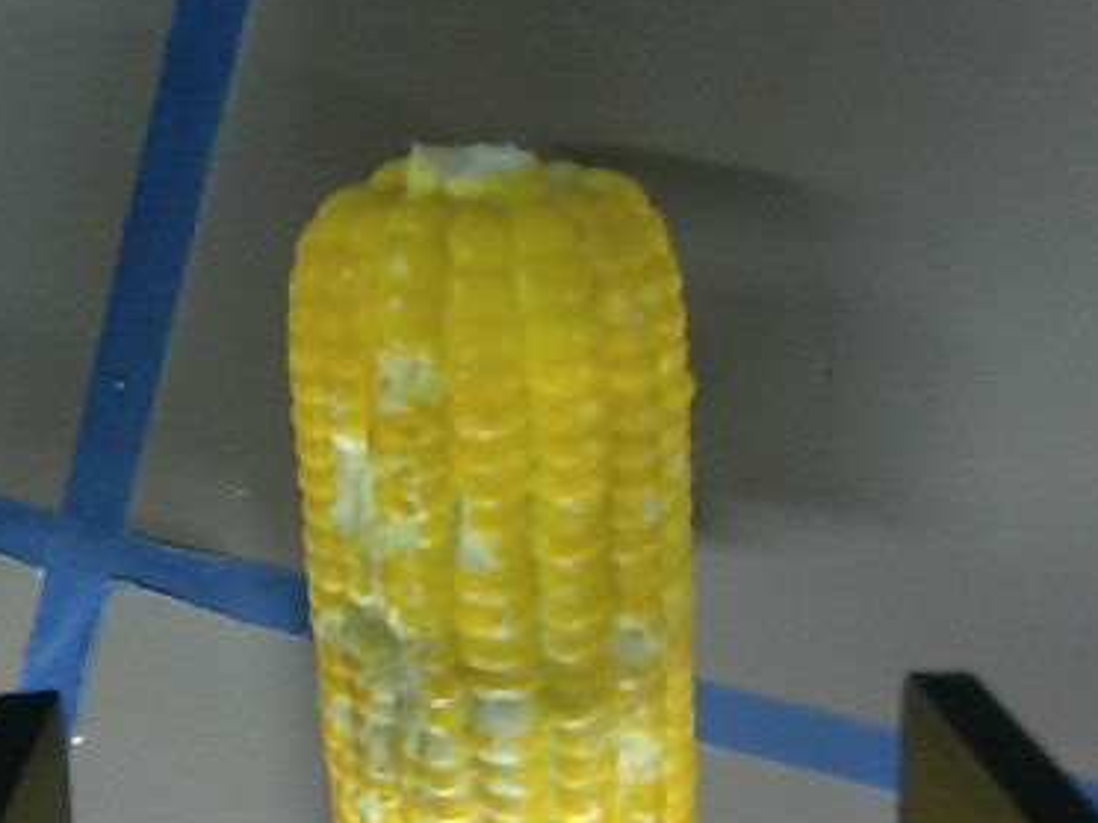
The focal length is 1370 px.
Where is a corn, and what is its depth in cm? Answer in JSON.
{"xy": [488, 328], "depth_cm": 15.1}
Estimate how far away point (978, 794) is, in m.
0.126
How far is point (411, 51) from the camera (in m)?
0.193
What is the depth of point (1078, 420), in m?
0.197
